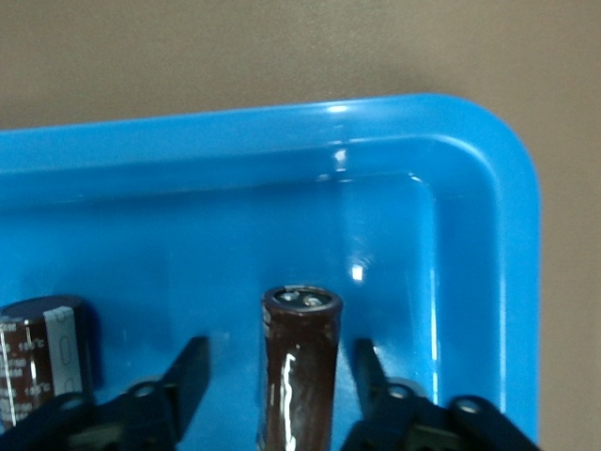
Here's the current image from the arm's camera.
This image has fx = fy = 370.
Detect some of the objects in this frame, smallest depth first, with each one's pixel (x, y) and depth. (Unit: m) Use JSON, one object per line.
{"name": "brown cylindrical capacitor", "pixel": [301, 324], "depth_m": 0.118}
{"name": "brown cylindrical capacitor", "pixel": [44, 355], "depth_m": 0.125}
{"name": "blue plastic tray", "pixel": [421, 211], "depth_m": 0.144}

